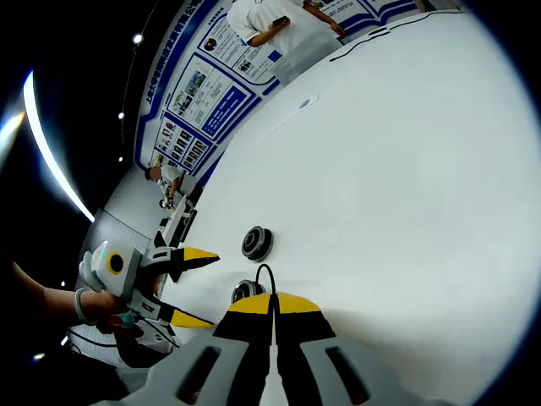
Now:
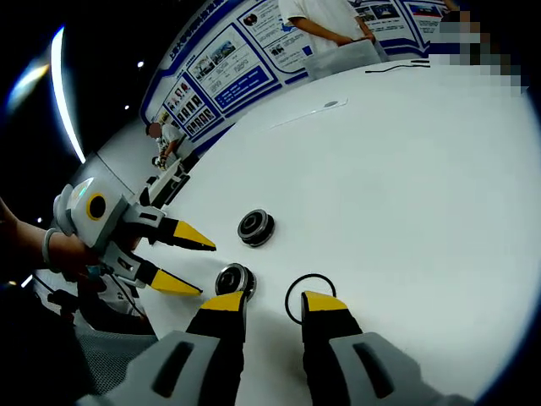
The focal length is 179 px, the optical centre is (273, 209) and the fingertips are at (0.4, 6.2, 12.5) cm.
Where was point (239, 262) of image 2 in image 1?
[247, 278]
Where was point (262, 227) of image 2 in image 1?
[261, 241]
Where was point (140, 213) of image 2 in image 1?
[153, 255]
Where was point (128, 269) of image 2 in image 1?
[152, 311]
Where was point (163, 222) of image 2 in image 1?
[173, 254]
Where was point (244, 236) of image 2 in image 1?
[247, 253]
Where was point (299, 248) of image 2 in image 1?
[296, 253]
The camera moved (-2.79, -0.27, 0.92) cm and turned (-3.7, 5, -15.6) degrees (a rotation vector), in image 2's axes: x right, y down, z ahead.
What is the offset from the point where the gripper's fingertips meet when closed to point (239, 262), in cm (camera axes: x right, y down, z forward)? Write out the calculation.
In image 1: (247, 278)
Lens distortion: small
With the camera's turn undone = (247, 278) rotated by (3.7, -5, 15.6) degrees = (216, 255)
Shift in x = 216 - 239 = -23 px
Pixels from centre = 216 - 273 = -57 px
Depth = (focal length * move right - pixels from centre * move ahead) / shift = (179 * (-2.79) - (-57) * 0.92) / (-23) = (-499.41 - (-52.44)) / (-23) = -446.97 / (-23) = 19.4 cm
Right of the camera: about -3.9 cm
Down from the camera: about 6.0 cm
Offset = (right, down, depth) - fingertips = (-3.9, 6.0, 19.4) - (0.4, 6.2, 12.5) = (-4.3, -0.2, 6.9) cm
Would closing now pinch that exact spot? no
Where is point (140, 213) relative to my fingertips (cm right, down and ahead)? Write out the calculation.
In image 1: (153, 255)
Lens distortion: too large to triangulate
Estimated depth: about 16.8 cm
Right of the camera: about -15.6 cm
Down from the camera: about 0.5 cm
Offset = (right, down, depth) - fingertips = (-15.6, 0.5, 16.8) - (0.4, 6.2, 12.5) = (-16.0, -5.7, 4.3) cm
Would closing now pinch that exact spot? no
